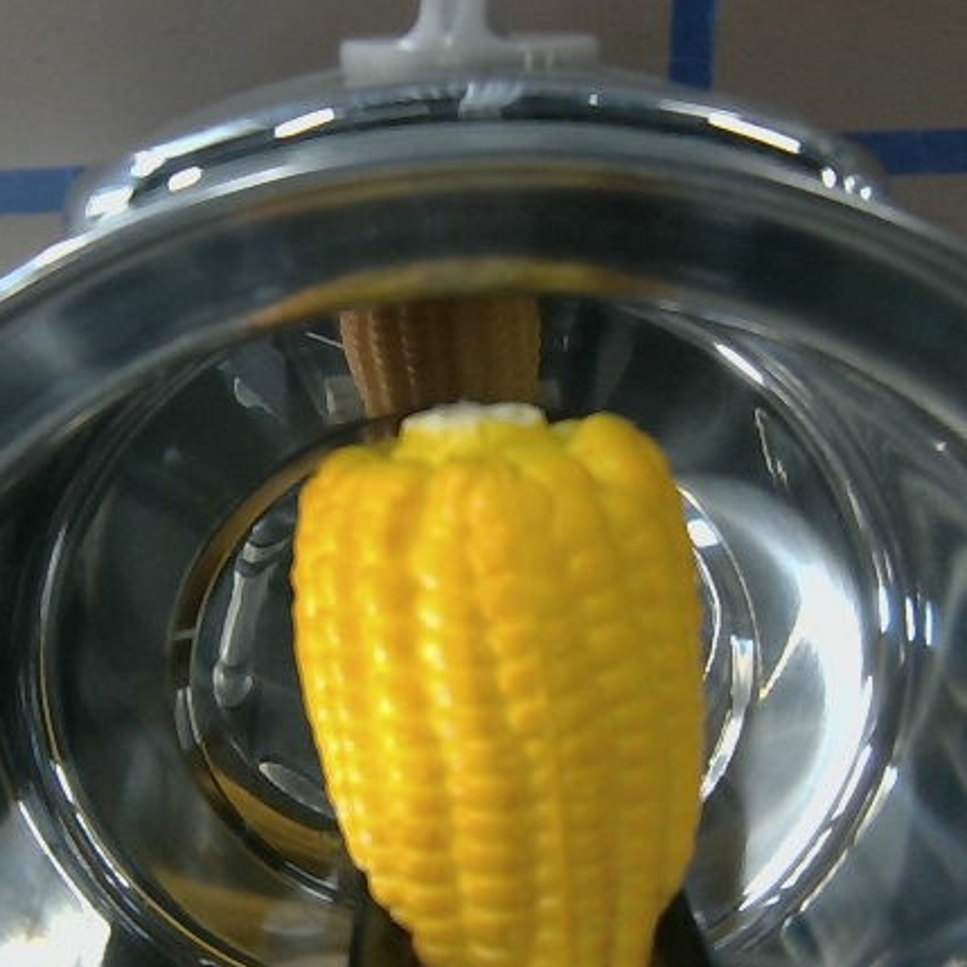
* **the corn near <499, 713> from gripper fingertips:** 6 cm
